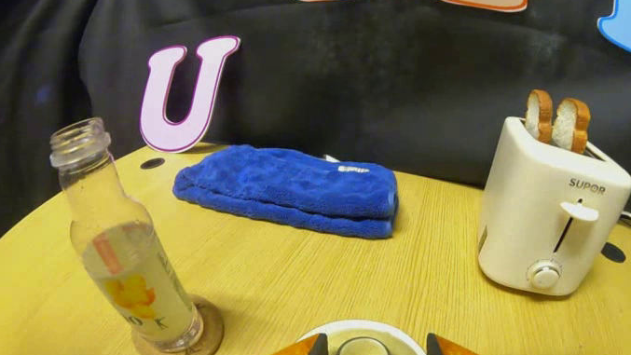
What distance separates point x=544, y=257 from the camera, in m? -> 0.207 metres
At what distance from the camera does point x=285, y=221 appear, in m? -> 0.379 metres
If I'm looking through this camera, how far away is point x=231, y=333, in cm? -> 22.2 centimetres
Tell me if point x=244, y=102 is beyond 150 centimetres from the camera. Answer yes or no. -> no
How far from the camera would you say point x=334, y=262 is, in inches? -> 12.2 inches
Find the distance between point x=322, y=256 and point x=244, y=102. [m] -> 0.447 metres
